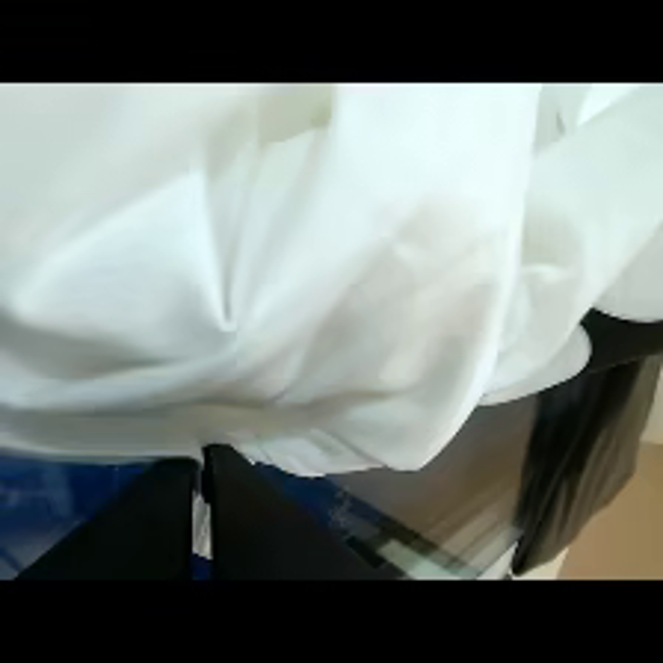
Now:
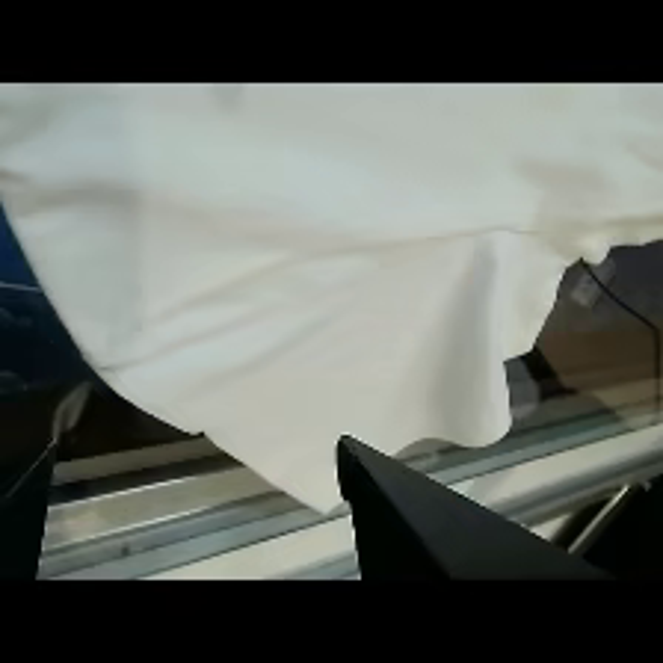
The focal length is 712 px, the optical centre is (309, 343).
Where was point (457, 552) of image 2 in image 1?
on the gripper
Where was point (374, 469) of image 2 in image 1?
on the gripper
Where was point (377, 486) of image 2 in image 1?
on the gripper
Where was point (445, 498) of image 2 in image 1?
on the gripper
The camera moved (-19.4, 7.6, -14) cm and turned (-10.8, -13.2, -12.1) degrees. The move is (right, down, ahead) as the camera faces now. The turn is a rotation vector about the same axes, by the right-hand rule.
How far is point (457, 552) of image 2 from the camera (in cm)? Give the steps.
In image 1: it moves with the camera, so can't triangulate
Depth by eye ≈ 10.9 cm
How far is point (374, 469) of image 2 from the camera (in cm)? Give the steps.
In image 1: it moves with the camera, so can't triangulate
Depth by eye ≈ 14.3 cm
